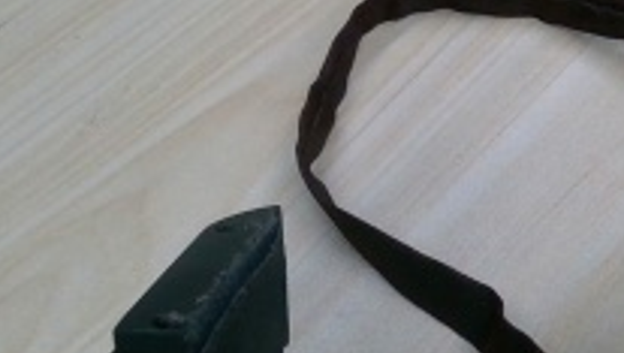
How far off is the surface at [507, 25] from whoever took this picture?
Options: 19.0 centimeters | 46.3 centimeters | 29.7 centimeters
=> 19.0 centimeters
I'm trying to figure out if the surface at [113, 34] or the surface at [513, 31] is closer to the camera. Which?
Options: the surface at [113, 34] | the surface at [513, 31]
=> the surface at [513, 31]
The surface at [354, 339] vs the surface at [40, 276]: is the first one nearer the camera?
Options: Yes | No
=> Yes
